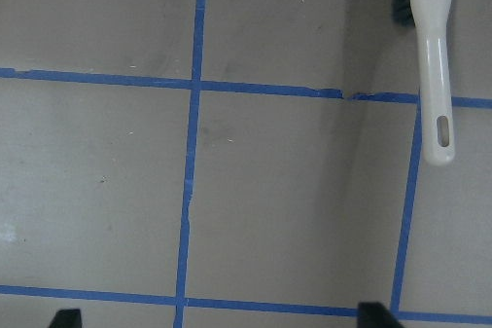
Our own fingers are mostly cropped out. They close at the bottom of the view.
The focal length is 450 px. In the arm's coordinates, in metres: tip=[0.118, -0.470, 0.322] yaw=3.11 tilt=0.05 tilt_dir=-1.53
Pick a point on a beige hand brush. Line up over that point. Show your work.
Beige hand brush: pixel (435, 35)
Where the gripper would land: (197, 189)
Gap right in the picture ≈ 0.216 m
Gap up in the picture ≈ 0.145 m
Picture right, in the arm's axes = (cos(yaw), sin(yaw)) = (cos(3.11), sin(3.11)) = (-1.000, 0.032)
Picture up, in the arm's axes = (-sin(yaw), cos(yaw)) = (-0.032, -1.000)
Move = gap right × picture right + gap up × picture up = 0.216 × (-1.000, 0.032) + 0.145 × (-0.032, -1.000) = (-0.221, -0.138) m
Goal = tip + move = (0.118, -0.470) + (-0.221, -0.138) = (-0.103, -0.608) m
Distance to move = √((-0.221)² + (-0.138)²) = 0.261 m
Lined up before moving (within 0.02 m)? 0.261 ≥ 0.02, so no
